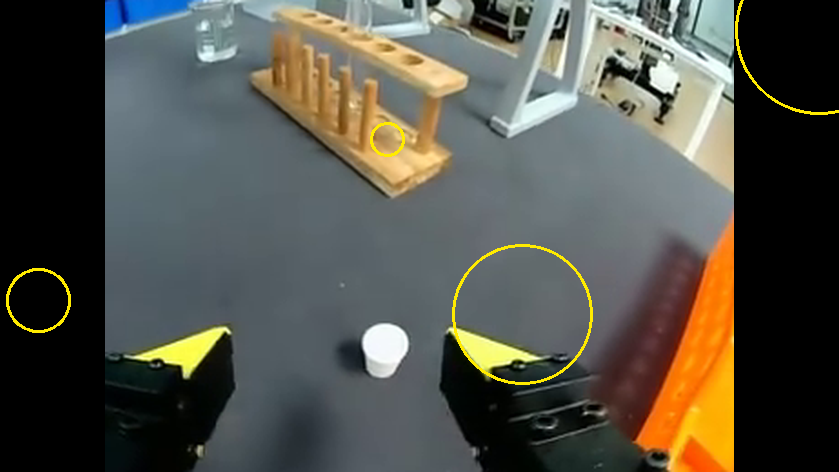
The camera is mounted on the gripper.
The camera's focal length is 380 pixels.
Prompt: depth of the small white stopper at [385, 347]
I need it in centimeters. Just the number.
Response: 17.7

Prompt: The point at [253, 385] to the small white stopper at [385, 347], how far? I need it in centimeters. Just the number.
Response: 7.2

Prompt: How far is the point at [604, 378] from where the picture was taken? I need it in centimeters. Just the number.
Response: 20.7

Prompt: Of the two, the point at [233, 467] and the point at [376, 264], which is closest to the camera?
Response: point at [233, 467]

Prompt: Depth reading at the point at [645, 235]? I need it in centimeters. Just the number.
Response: 30.2

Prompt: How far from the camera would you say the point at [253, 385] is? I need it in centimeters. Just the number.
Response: 17.4

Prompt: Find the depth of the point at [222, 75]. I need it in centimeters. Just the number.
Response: 39.7

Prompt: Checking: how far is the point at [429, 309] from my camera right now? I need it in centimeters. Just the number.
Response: 22.6

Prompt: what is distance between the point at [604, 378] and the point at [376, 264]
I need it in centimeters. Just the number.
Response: 16.4

